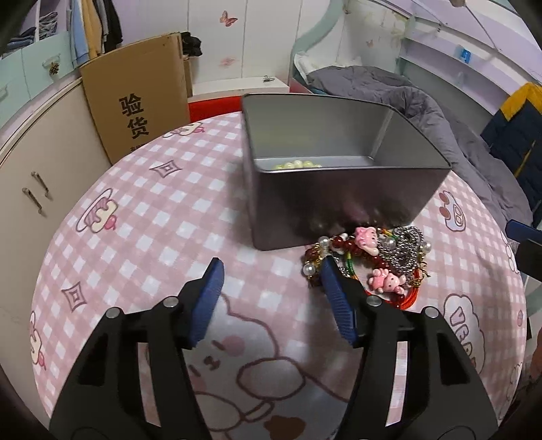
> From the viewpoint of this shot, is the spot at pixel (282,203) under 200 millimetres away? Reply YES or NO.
YES.
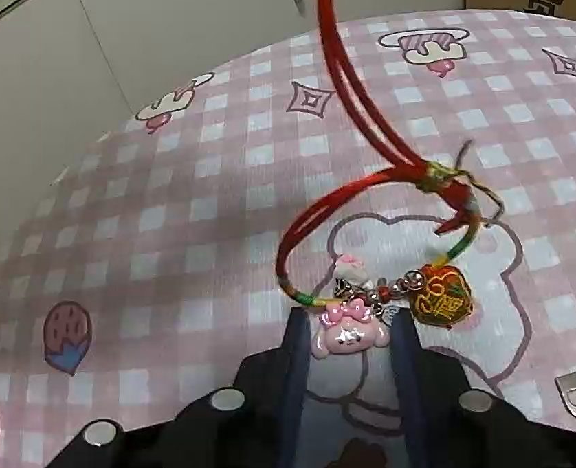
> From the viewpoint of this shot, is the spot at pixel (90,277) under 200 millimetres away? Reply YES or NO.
YES.
